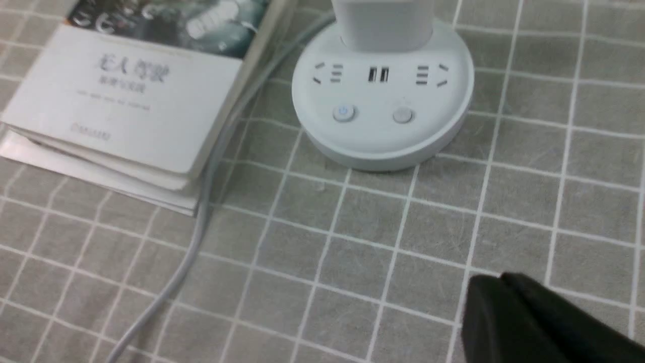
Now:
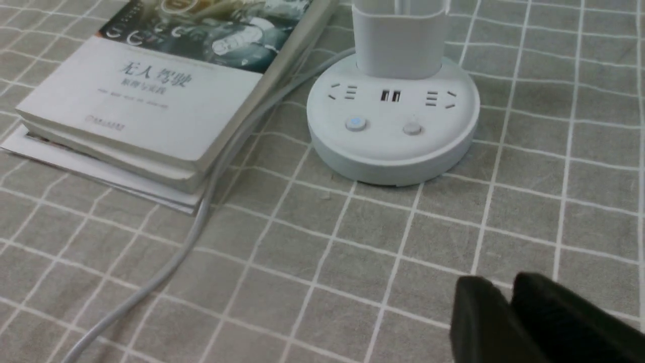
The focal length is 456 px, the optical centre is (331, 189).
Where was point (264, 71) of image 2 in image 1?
[243, 56]
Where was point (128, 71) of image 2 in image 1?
[104, 67]
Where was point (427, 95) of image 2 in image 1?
[417, 70]
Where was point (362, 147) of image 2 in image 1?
[351, 141]
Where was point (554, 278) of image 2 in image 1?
[548, 265]
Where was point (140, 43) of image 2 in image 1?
[112, 30]
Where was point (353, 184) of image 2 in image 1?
[348, 172]
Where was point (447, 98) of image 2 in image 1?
[438, 73]
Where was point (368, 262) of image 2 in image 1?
[366, 258]
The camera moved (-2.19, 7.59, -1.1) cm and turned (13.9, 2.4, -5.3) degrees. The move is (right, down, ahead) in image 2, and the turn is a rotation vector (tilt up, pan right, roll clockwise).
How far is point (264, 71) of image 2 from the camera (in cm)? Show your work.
Same point in image 1: (243, 56)
Lens distortion: small
Without the rotation = (243, 56) rotated by (-13.9, -2.4, 5.3) degrees = (234, 161)
Disparity in y = 161 - 71 = 90 px
Pixels from centre = 161 - 189 = -28 px
Depth = (focal length × move down - pixels from centre × move ahead) / disparity = (456 × 7.59 - (-28) × (-1.1)) / 90 = (3461.04 - 30.8) / 90 = 3430.24 / 90 = 38.1 cm
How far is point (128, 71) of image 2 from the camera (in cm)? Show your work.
Same point in image 1: (104, 67)
Lens distortion: small
Without the rotation = (104, 67) rotated by (-13.9, -2.4, 5.3) degrees = (96, 158)
Disparity in y = 158 - 71 = 87 px
Pixels from centre = 158 - 189 = -31 px
Depth = (focal length × move down - pixels from centre × move ahead) / disparity = (456 × 7.59 - (-31) × (-1.1)) / 87 = (3461.04 - 34.1) / 87 = 3426.94 / 87 = 39.4 cm
